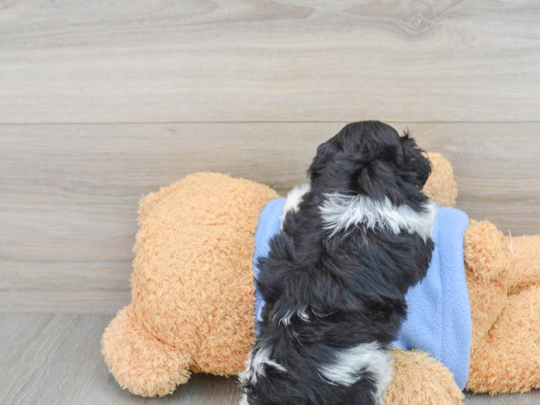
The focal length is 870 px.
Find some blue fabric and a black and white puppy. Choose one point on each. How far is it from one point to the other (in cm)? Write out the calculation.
Blue fabric: at (423, 299), depth ≈ 72.0 cm
Black and white puppy: at (340, 297), depth ≈ 64.8 cm
Difference across the image ≈ 6.9 cm
Depth difference = 72.0 - 64.8 = 7.2 cm
Straight-line distance = √(difference across the image² + depth difference²) = √(6.9² + 7.2²) = 10.0 cm
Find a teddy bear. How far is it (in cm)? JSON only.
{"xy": [500, 283], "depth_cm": 73.7}
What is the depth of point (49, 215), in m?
0.875
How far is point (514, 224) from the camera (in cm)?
86.8
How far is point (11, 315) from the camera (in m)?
0.926
